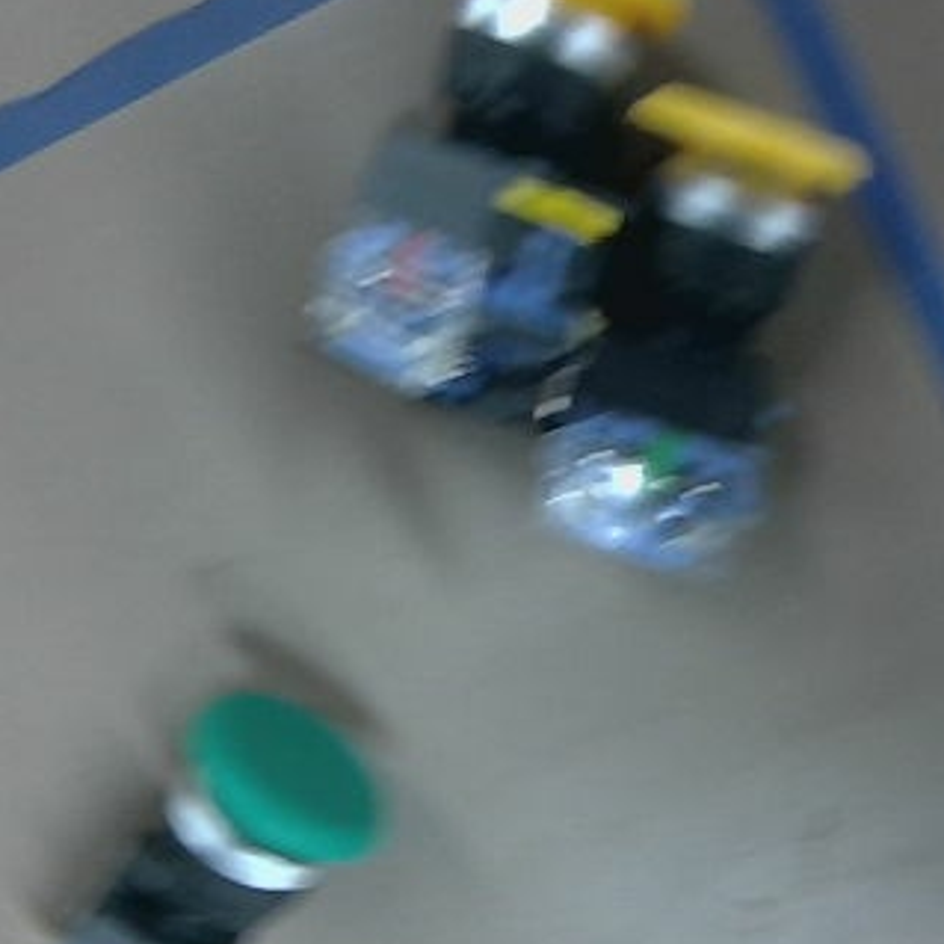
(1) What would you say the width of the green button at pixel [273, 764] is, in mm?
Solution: About 37 millimeters across.
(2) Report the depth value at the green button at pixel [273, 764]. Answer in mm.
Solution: I'd estimate 238 millimeters.
